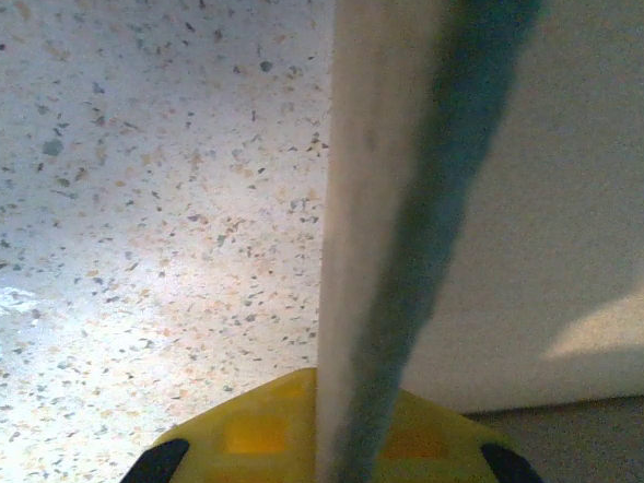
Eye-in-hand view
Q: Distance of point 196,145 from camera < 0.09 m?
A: No.
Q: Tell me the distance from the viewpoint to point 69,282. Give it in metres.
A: The camera is 0.133 m from point 69,282.
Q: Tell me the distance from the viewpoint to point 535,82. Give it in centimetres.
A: Roughly 13.1 cm from the viewpoint.
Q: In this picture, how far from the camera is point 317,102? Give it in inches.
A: It's about 5.3 in away.
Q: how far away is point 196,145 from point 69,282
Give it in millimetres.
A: Around 59 mm, point to point.
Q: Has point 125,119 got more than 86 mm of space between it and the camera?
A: Yes.
